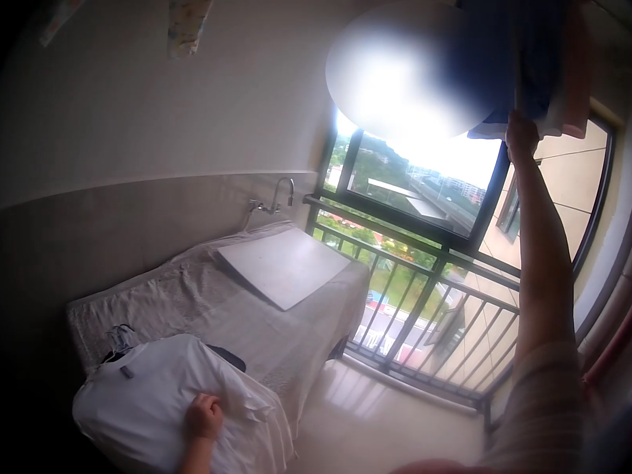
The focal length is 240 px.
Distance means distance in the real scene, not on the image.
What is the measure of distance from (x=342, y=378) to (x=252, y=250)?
129.1 cm

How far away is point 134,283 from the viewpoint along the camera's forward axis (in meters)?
0.650

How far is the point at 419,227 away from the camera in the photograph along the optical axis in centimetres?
137.7

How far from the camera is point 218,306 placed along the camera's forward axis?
72.2 centimetres

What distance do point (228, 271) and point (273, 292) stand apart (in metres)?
0.192

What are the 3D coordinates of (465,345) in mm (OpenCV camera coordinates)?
(1822, 1385, 2394)

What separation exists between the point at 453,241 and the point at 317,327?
38.85 inches

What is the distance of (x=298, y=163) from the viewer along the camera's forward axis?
1.359 metres

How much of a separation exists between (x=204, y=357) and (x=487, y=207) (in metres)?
1.388

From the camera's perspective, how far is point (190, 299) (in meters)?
0.706

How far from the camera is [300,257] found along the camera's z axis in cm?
113.5

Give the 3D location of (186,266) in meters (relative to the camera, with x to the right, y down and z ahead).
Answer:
(-0.489, 0.115, 0.823)

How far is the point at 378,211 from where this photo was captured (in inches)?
58.11

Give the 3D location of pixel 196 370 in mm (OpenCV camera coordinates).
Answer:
(-282, 308, 454)

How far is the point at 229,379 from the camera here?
0.466 meters

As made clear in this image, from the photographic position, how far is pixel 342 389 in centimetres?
169.5
